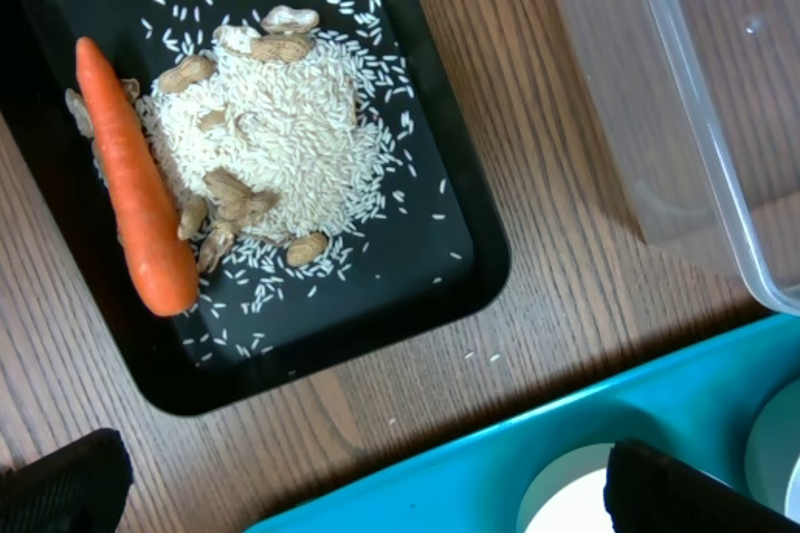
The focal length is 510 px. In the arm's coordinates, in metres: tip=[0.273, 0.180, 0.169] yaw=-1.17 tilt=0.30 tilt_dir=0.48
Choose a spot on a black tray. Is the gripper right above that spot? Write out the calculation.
Black tray: pixel (375, 309)
Spot straight below the gripper: (375, 294)
Error right in the image ≈ 0.001 m
Error up in the image ≈ -0.008 m
Image right, in the arm's axes = (cos(yaw), sin(yaw)) = (cos(-1.17), sin(-1.17)) = (0.390, -0.921)
Image up, in the arm's axes = (-sin(yaw), cos(yaw)) = (0.921, 0.390)
Move = error right × image right + error up × image up = 0.001 × (0.390, -0.921) + (-0.008) × (0.921, 0.390) = (-0.007, -0.004) m
Target = tip + move = (0.273, 0.180) + (-0.007, -0.004) = (0.266, 0.176) m
Distance to move = √((-0.007)² + (-0.004)²) = 0.008 m
Lined up (within 0.02 m)? 0.008 < 0.02, so yes
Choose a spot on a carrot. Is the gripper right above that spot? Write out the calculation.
Carrot: pixel (158, 254)
Spot straight below the gripper: (375, 294)
Error right in the image ≈ -0.103 m
Error up in the image ≈ 0.023 m
Image right, in the arm's axes = (cos(yaw), sin(yaw)) = (cos(-1.17), sin(-1.17)) = (0.390, -0.921)
Image up, in the arm's axes = (-sin(yaw), cos(yaw)) = (0.921, 0.390)
Move = error right × image right + error up × image up = -0.103 × (0.390, -0.921) + 0.023 × (0.921, 0.390) = (-0.019, 0.104) m
Target = tip + move = (0.273, 0.180) + (-0.019, 0.104) = (0.254, 0.284) m
Distance to move = √((-0.019)² + 0.104²) = 0.106 m
Lined up (within 0.02 m)? 0.106 ≥ 0.02, so no
